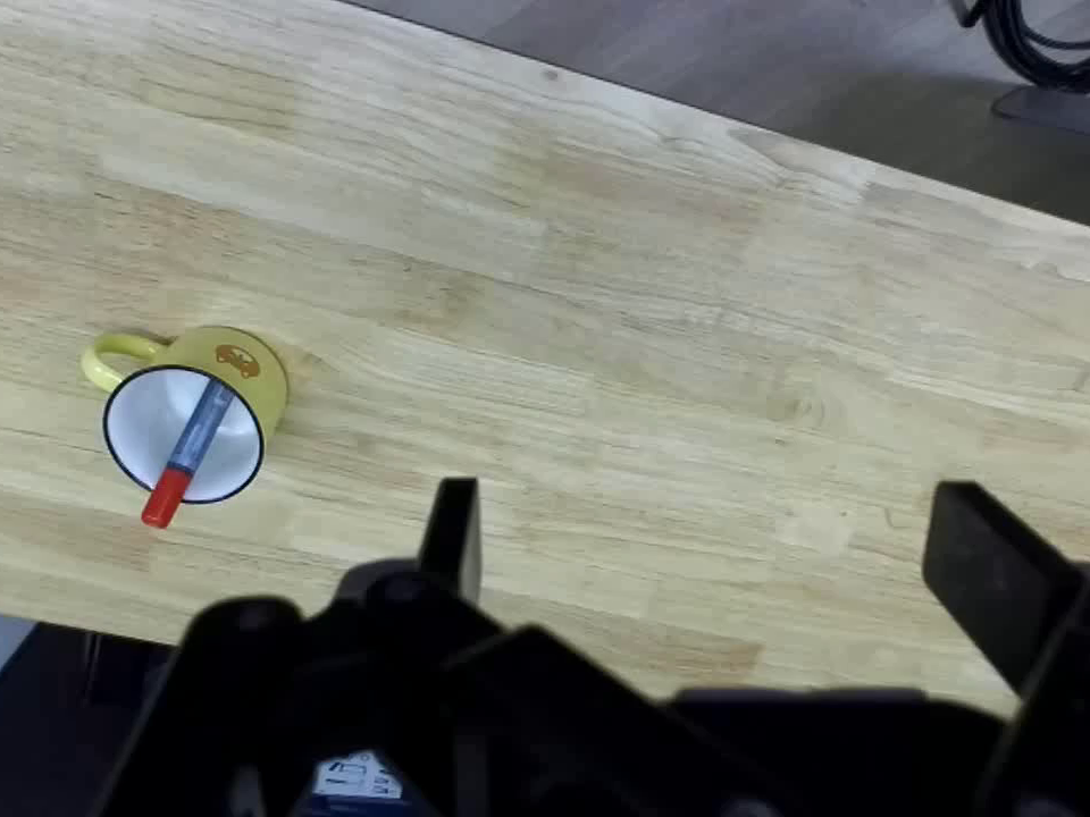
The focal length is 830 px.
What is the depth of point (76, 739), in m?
1.104
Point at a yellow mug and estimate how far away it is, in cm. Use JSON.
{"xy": [212, 353], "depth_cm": 52.6}
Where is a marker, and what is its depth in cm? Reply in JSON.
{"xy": [187, 455], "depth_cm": 52.8}
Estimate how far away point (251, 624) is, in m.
0.104
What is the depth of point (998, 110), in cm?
137.8
